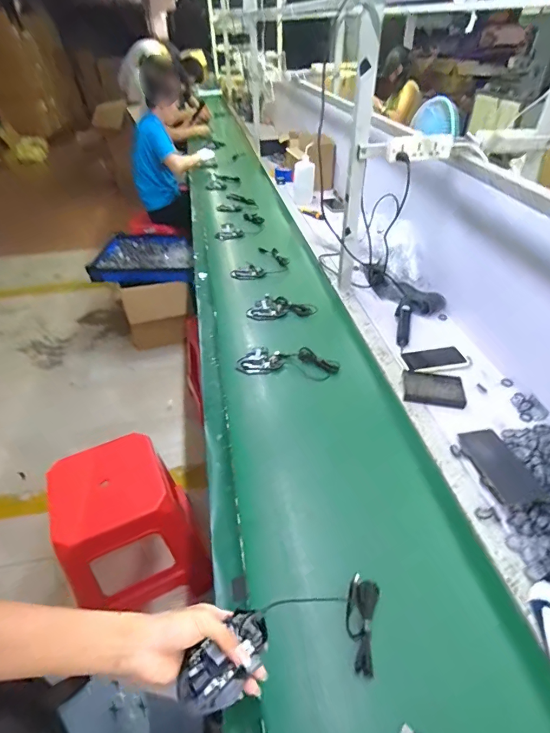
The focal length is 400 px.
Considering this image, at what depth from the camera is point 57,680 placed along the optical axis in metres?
0.47

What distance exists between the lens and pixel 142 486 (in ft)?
3.46

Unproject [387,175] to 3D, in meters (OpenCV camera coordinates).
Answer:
(0.391, -0.664, 1.380)

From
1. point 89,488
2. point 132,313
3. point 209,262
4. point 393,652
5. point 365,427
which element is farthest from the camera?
point 132,313

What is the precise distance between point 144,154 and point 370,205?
4.987 feet

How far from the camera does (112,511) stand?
1.01 m

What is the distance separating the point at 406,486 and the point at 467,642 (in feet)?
1.14

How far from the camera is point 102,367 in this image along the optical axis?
2010 mm

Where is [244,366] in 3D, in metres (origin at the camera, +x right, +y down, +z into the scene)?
(-0.078, 0.001, 1.005)

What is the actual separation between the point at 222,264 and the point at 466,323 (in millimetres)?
838

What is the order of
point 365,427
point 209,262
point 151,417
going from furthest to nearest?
point 151,417 > point 209,262 > point 365,427

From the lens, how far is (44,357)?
202.1cm

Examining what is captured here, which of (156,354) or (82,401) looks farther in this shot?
(156,354)

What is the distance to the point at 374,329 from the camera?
1.12 meters

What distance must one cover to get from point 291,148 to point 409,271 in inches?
45.45

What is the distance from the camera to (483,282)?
1.10 meters

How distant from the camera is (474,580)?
89.7cm

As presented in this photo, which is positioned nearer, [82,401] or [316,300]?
[316,300]

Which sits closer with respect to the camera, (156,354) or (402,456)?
(402,456)

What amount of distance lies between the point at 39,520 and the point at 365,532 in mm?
1211

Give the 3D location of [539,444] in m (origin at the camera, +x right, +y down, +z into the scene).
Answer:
(0.528, 0.156, 0.790)

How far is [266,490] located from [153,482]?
31.9cm

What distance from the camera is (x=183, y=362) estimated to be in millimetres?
2021
